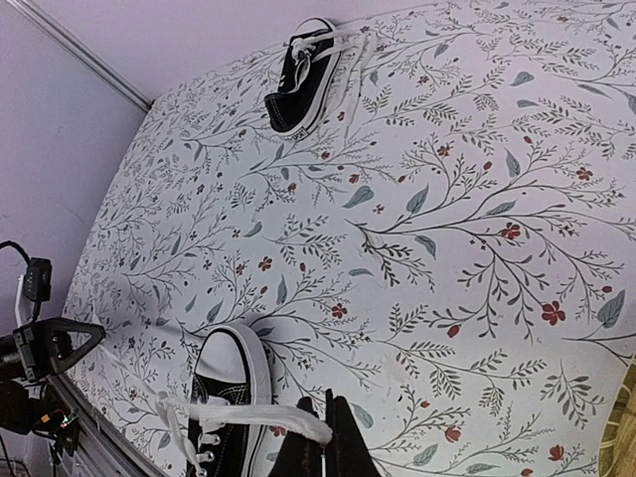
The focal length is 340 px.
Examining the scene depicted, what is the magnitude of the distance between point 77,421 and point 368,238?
575 mm

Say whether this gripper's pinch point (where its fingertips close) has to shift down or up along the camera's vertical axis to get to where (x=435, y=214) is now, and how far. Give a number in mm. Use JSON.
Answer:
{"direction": "up", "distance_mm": 72}

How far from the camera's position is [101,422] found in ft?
1.294

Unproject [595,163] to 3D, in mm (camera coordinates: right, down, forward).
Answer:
(244, -65, 225)

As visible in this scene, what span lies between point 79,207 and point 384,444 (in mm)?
836

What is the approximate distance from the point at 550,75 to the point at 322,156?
11.00 inches

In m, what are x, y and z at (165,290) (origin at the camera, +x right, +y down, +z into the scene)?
(-0.210, 0.074, 0.427)

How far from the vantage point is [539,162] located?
255mm

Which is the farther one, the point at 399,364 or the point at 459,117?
the point at 459,117

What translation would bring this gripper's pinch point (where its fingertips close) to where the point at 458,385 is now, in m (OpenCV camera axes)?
(0.102, 0.058, 0.128)

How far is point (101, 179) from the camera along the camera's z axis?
29.42 inches

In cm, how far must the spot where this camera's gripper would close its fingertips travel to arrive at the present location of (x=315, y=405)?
19.6

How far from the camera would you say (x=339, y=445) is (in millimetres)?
68

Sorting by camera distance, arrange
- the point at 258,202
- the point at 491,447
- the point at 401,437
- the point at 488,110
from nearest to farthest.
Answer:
1. the point at 491,447
2. the point at 401,437
3. the point at 488,110
4. the point at 258,202

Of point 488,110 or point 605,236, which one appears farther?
point 488,110

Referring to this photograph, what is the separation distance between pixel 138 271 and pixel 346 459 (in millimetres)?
510

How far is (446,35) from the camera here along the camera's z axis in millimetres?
373

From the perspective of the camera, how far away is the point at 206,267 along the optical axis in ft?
1.323

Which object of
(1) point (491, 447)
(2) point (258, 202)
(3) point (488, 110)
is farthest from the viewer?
(2) point (258, 202)

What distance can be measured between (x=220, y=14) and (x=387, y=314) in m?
0.599

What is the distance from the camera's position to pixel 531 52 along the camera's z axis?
301mm

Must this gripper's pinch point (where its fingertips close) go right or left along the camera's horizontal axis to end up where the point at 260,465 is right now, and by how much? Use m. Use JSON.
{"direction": "left", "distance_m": 0.056}

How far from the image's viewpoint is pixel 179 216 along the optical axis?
1.578ft

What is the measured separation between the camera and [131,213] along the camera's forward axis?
0.576m

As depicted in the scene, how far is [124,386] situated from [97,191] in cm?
56.1

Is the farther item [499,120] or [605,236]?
[499,120]

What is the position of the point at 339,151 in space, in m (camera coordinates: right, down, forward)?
(0.023, -0.096, 0.374)
